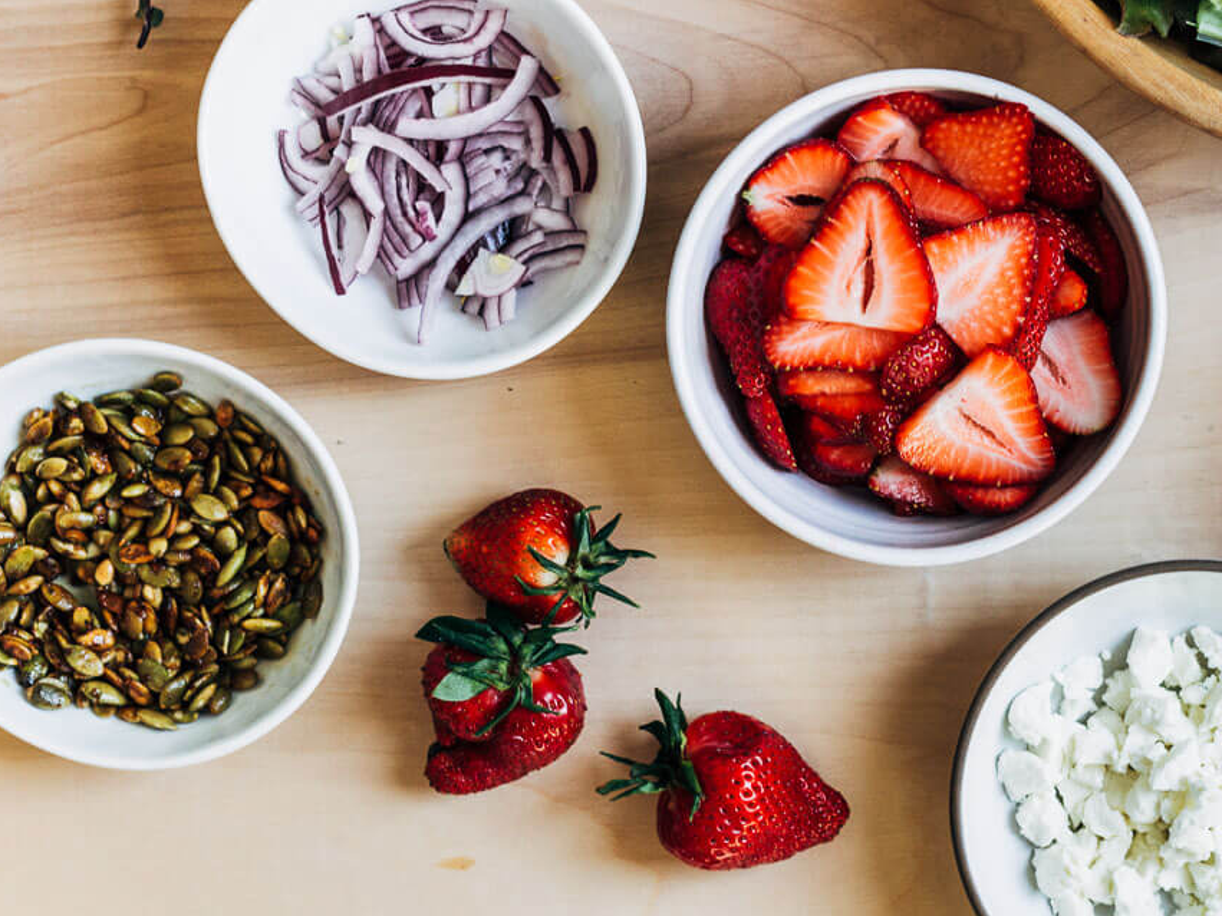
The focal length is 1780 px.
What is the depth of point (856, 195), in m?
0.424
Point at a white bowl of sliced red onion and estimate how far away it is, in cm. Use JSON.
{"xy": [422, 155], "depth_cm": 45.4}
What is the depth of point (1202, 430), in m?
0.471
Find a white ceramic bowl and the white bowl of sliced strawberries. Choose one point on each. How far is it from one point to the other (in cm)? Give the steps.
White ceramic bowl: pixel (852, 503), depth ≈ 44.8 cm
White bowl of sliced strawberries: pixel (918, 315), depth ≈ 42.7 cm
Offset in the image plane ≈ 5.1 cm
Depth offset = 44.8 - 42.7 = 2.1 cm
Total distance = √(offset in the image plane² + depth offset²) = √(5.1² + 2.1²) = 5.5 cm
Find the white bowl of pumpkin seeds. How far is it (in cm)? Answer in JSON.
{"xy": [128, 553], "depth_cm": 45.2}
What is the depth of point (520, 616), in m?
0.459
